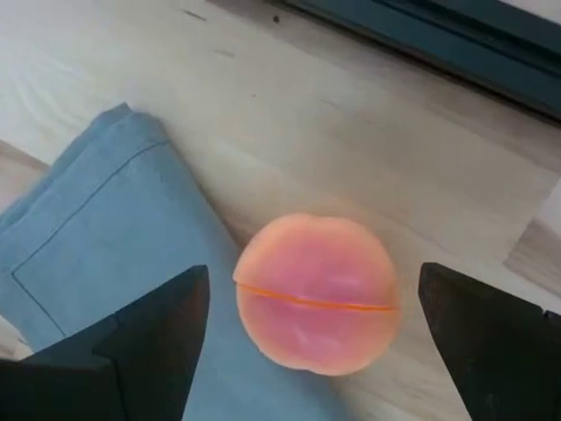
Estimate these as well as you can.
> how far is it point (138, 158) to the peach at (316, 308)
Tell me briefly.
Roughly 84 mm.
> which one is more distant point (142, 171) or the peach at (316, 308)
Tell me briefly.
It's point (142, 171).
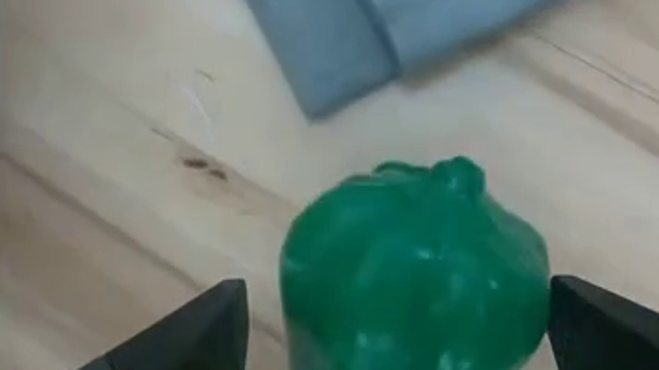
> how far is it point (531, 26) to the green pepper at (413, 339)
Tell me briefly.
Roughly 77 mm.
> which one is more distant the green pepper at (413, 339) or point (253, 179)
Tell me briefly.
It's point (253, 179).
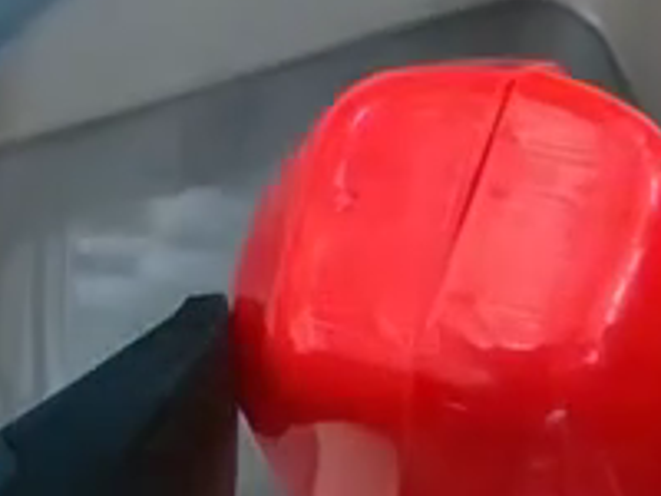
> how far is it point (8, 325) to point (470, 461)
Tell me briefly.
Roughly 176 mm.
